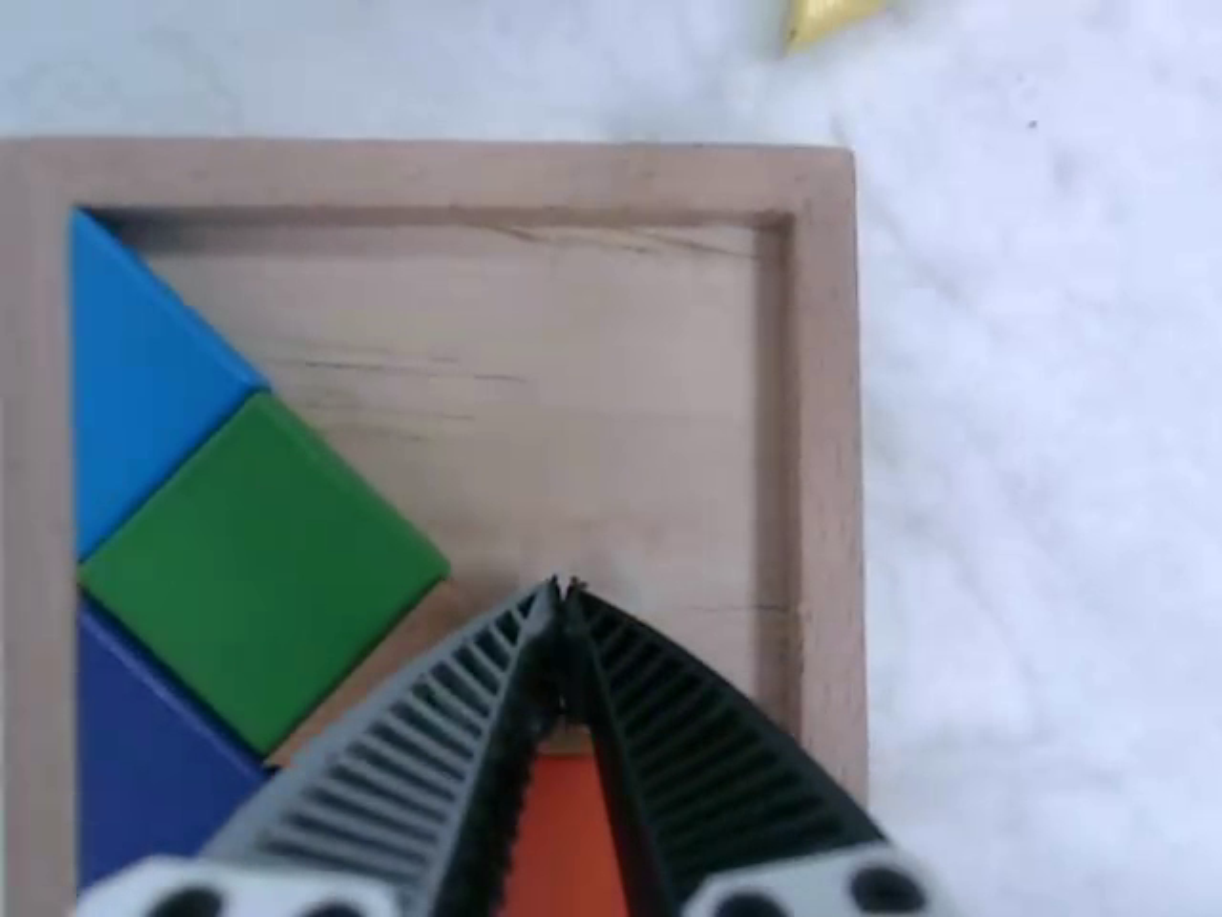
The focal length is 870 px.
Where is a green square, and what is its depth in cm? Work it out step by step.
Location: (264, 568)
Opposite edges: (168, 665), (357, 476)
Apparent size = sqrt((357 - 168)**2 + (665 - 476)**2) = 267 px
Real size ~ 3.4 cm
Distance = focal length * real size / apparent size = 870 * 3.4 / 267 = 11.1 cm
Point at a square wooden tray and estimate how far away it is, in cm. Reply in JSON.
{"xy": [579, 352], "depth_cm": 11.9}
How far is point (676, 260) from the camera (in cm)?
12.0
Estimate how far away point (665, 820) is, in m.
0.086
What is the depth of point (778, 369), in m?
0.121
